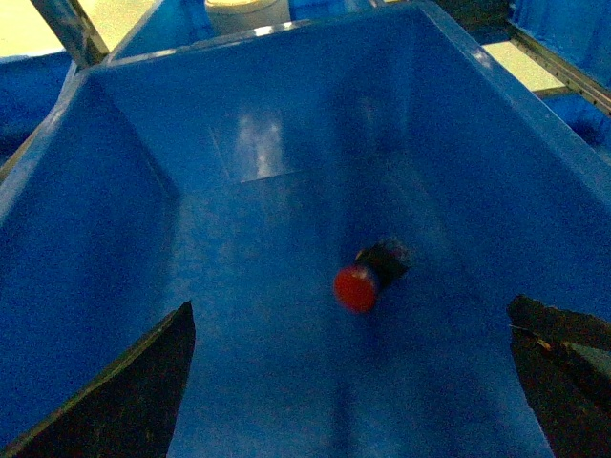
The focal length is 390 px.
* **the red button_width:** 4 cm
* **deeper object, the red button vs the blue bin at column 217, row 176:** The blue bin
